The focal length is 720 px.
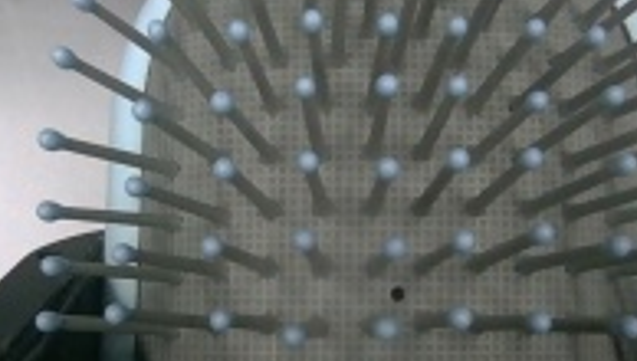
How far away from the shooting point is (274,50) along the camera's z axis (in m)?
0.083

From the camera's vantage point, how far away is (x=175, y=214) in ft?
0.268

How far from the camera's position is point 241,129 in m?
0.082

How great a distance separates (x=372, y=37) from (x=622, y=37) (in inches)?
1.20

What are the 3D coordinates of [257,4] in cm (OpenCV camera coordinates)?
(-0.7, -1.9, 8.2)

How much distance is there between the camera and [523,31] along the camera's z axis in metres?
0.084

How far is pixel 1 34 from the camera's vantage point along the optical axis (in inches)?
6.64

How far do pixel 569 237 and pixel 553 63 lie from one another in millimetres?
20

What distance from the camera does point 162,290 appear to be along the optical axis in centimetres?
8.0

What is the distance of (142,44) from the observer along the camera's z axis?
0.081 meters

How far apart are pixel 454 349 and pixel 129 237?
1.52 inches

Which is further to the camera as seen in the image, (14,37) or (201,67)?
(14,37)

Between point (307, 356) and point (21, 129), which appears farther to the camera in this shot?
point (21, 129)

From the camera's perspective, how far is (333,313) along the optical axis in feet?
0.261

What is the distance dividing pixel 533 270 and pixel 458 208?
11 millimetres

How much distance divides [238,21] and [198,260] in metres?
0.027

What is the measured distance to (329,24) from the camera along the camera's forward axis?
85mm

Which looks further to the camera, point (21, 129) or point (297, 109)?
point (21, 129)

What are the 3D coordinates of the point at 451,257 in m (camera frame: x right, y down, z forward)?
(0.015, 0.009, 0.081)

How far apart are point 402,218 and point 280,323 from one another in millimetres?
18

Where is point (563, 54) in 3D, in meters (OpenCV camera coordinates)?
(0.029, -0.015, 0.085)
